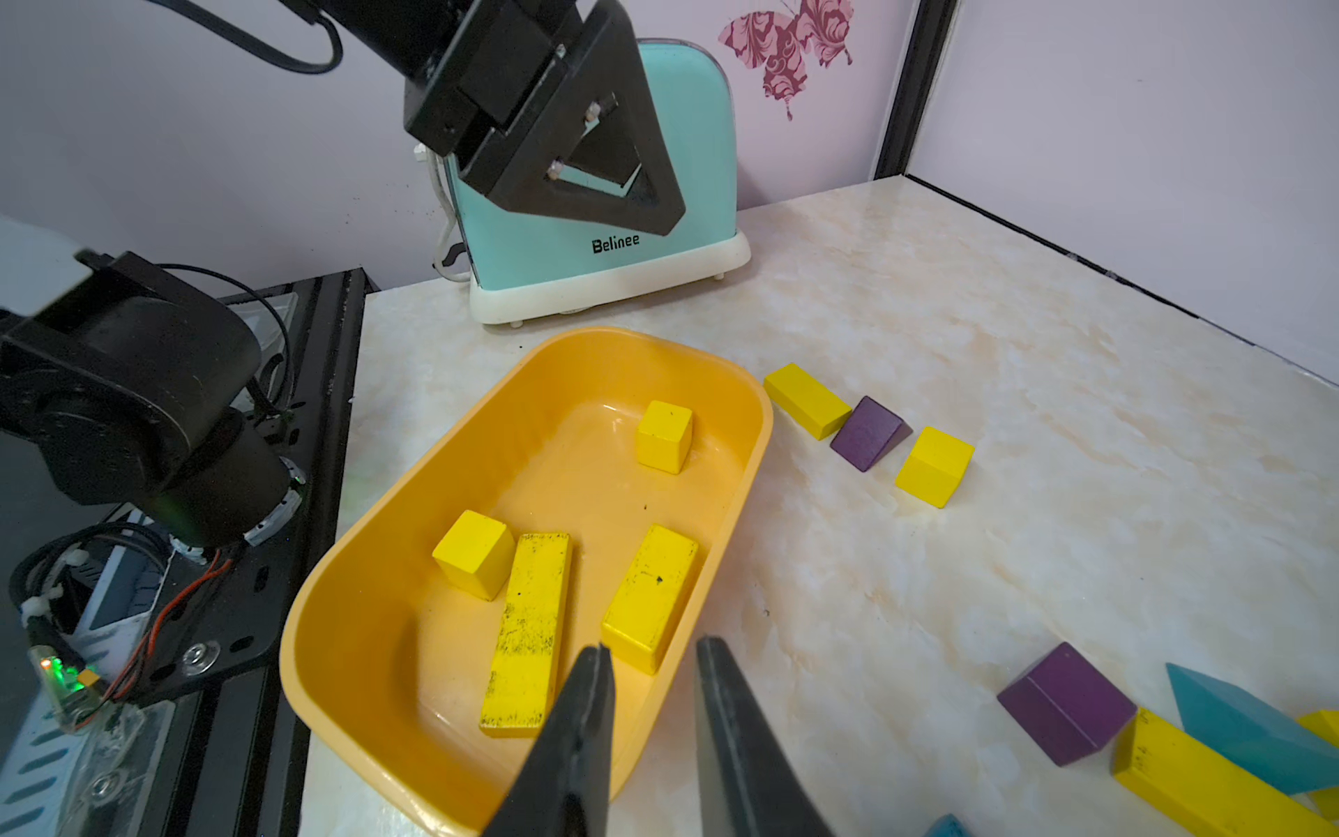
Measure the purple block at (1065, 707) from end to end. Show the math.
True size ≈ 3.9 cm
Edge pixels: (1032, 738), (1101, 674)
Size in pixels = √((1101 − 1032)² + (738 − 674)²) = 94 px
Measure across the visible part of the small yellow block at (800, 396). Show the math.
True size ≈ 6.3 cm
Edge pixels: (771, 373), (839, 427)
Size in pixels = √((839 − 771)² + (427 − 373)²) = 87 px
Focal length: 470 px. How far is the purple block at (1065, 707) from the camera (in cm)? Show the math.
Depth = focal length × true size ÷ size in pixels = 470 × 3.9 ÷ 94 = 19.5 cm
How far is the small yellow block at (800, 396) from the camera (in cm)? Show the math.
Depth = focal length × true size ÷ size in pixels = 470 × 6.3 ÷ 87 = 34.0 cm
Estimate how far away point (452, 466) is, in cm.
26.5
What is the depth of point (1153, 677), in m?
0.226
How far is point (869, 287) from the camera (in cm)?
46.3
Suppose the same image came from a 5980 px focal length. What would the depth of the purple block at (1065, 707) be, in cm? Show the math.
Depth = focal length × true size ÷ size in pixels = 5980 × 3.9 ÷ 94 = 248.1 cm
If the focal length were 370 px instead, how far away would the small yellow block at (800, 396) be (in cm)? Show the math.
Depth = focal length × true size ÷ size in pixels = 370 × 6.3 ÷ 87 = 26.8 cm
